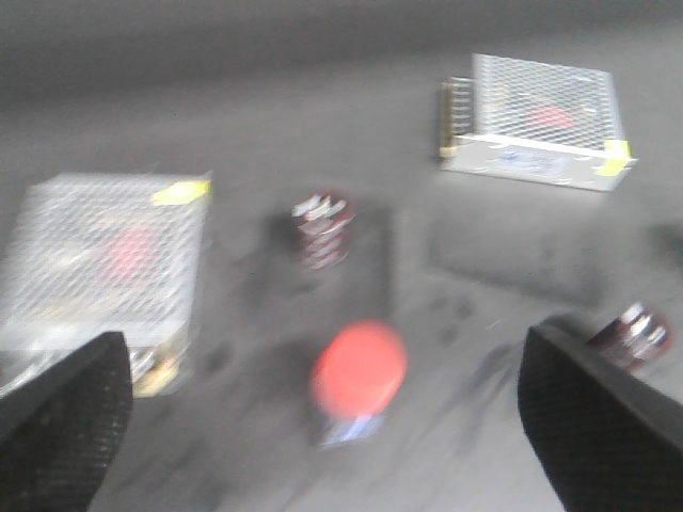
1. From the wrist camera's point of view, how high or low is the red cap @ (359, 373) relative to the gripper's aim? No need to be exact. Reply in plain English.
In the wrist view, the vertical jog that puts the tool tip in line with the red cap @ (359, 373) is 84 mm down.
2. 50 mm forward along the gripper axis — would that still leave it short of the red cap @ (359, 373)? (Y/N)
Y.
3. Could you work out how far sideways the hand needs to shift to line up with the red cap @ (359, 373)? No need to be exact. Reply in plain English.
The off-center distance of the red cap @ (359, 373) from the gripper centerline is 17 mm right.
